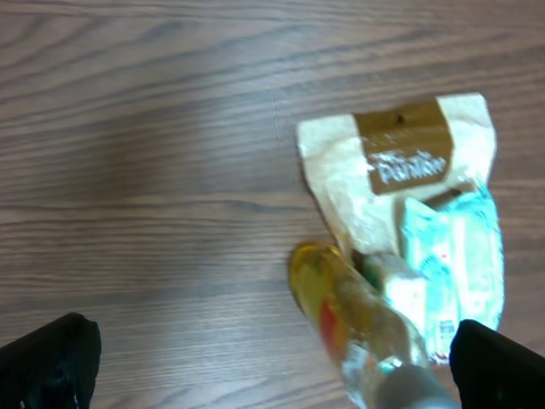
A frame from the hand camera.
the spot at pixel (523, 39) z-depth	29.5 cm.
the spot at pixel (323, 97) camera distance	27.5 cm.
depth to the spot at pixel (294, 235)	29.5 cm.
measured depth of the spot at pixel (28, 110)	24.1 cm.
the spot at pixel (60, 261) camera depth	26.6 cm.
